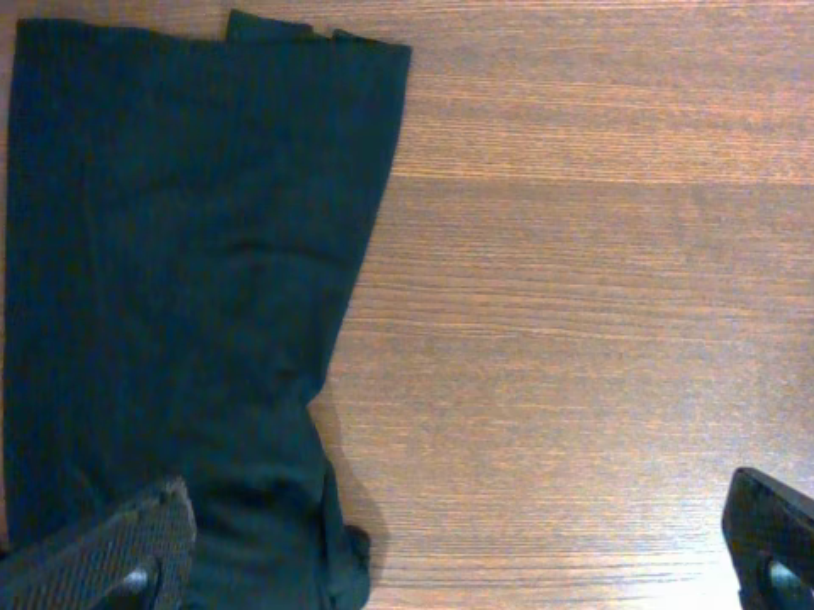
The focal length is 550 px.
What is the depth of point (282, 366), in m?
0.355
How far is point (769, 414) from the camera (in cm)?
35.6
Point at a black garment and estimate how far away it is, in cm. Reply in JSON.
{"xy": [202, 149], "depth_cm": 36.4}
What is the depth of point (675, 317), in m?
0.360
